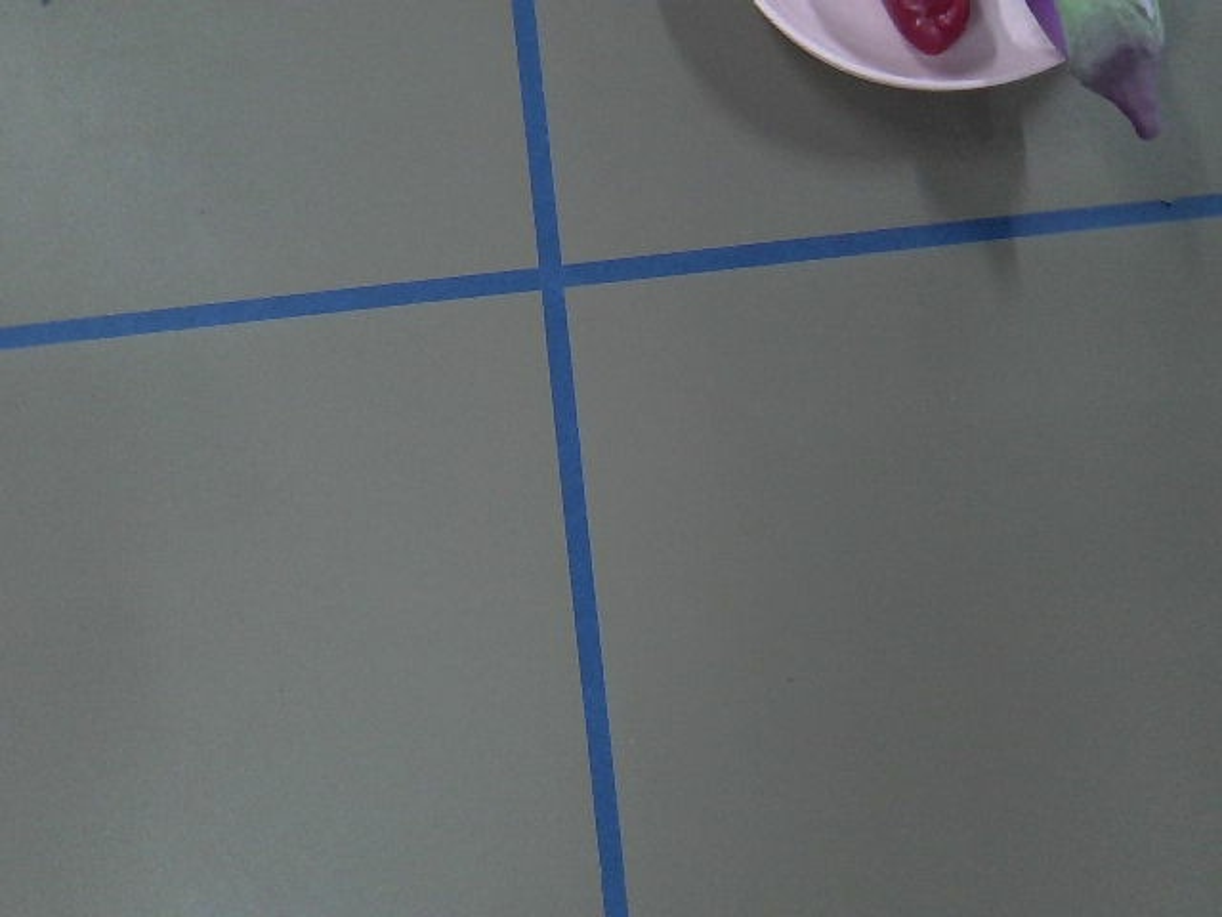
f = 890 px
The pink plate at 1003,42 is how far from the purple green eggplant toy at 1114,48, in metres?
0.067 m.
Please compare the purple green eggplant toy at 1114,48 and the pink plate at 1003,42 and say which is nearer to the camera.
The purple green eggplant toy.
